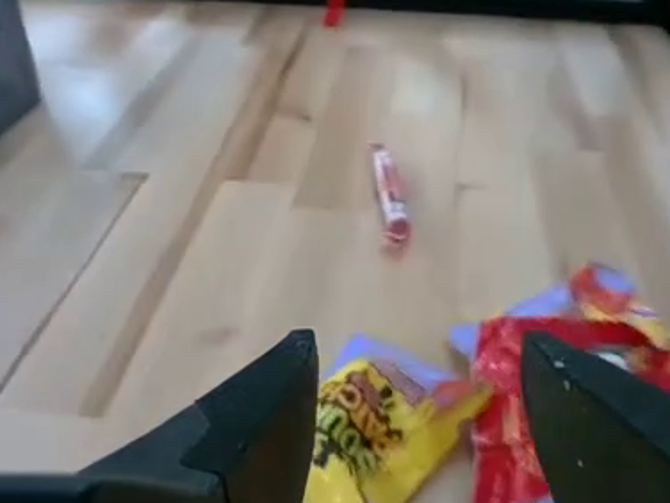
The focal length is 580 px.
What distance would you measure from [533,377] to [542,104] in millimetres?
339

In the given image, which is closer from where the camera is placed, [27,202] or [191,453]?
[191,453]

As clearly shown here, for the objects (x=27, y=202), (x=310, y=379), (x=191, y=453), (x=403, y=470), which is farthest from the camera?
(x=27, y=202)

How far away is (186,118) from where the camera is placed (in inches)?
15.16

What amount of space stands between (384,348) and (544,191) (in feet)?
0.52

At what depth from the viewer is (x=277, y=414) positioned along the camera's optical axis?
75 mm

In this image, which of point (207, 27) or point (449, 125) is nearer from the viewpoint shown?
point (449, 125)

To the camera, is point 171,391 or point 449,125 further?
point 449,125

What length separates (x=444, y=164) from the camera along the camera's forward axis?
0.34 m

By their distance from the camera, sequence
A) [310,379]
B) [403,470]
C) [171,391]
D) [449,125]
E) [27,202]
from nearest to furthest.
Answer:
[310,379] < [403,470] < [171,391] < [27,202] < [449,125]

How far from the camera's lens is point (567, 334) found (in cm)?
20.5

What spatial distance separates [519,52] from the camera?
18.01 inches

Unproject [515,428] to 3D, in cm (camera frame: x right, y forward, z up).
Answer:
(6.1, 19.0, -5.9)

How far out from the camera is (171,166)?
0.34 meters

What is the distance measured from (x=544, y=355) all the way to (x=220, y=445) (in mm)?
54

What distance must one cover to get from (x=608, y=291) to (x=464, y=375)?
0.07 meters

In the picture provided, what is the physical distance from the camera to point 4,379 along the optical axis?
0.23 meters

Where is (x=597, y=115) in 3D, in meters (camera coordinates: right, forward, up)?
(0.178, 0.380, 0.092)

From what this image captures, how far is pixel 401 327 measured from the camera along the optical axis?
0.25 m

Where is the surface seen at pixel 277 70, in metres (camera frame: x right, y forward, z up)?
(-0.043, 0.436, 0.136)

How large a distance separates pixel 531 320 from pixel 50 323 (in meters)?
0.20

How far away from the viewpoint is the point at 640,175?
328 mm

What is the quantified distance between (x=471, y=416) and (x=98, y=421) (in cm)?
13.7
